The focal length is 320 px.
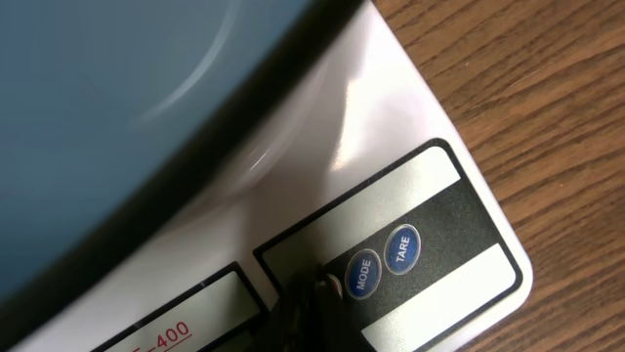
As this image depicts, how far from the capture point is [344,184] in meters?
0.10

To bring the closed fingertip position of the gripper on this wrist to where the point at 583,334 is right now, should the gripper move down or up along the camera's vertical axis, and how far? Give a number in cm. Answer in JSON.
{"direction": "down", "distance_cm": 2.3}

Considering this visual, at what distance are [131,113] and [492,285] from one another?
131mm

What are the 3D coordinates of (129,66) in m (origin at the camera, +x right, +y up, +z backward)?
(-0.063, 0.037, -0.107)

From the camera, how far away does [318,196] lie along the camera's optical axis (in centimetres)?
9.6

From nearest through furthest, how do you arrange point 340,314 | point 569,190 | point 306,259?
point 340,314
point 306,259
point 569,190

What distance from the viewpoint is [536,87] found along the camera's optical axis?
12.0 cm

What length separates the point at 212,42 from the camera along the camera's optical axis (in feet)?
0.35

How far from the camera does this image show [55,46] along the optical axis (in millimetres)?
107

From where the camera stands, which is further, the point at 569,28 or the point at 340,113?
the point at 569,28

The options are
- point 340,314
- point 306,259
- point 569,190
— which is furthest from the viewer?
point 569,190

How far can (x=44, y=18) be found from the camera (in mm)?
108

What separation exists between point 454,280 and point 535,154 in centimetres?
6.0

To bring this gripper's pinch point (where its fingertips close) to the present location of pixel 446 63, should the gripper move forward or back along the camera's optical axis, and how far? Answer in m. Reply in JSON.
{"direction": "forward", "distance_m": 0.026}

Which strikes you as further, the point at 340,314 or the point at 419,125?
the point at 419,125

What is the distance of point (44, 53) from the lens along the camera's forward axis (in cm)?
10.7

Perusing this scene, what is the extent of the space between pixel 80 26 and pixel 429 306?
0.15 meters

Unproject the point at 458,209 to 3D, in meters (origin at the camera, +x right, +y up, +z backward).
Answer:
(0.045, -0.010, -0.098)

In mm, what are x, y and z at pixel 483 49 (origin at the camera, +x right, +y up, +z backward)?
(66, 49, -122)

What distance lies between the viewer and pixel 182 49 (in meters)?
0.11

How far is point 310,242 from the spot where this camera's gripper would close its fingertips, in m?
0.01

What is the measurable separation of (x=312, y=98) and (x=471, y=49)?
0.231 feet

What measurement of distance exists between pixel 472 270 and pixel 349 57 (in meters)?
0.08

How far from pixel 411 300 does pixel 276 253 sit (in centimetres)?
4.4

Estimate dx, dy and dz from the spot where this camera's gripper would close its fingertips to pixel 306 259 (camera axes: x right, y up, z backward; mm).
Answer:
(-1, 9, -1)

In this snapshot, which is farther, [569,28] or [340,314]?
[569,28]

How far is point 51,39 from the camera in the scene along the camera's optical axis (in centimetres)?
10.7
